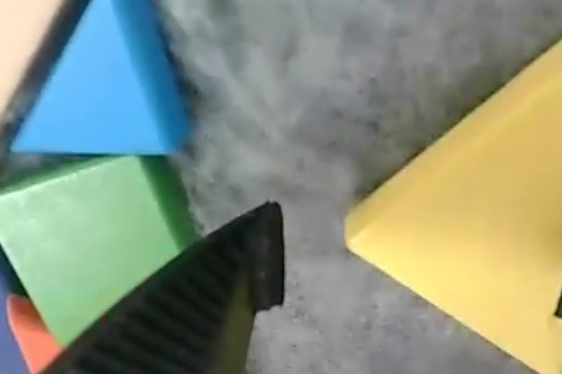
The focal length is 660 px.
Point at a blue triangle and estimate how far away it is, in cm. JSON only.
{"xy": [103, 79], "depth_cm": 10.9}
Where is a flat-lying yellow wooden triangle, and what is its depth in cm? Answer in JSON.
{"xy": [529, 197], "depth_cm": 11.3}
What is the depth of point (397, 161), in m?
0.12
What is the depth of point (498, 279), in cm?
12.4
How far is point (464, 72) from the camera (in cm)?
11.1
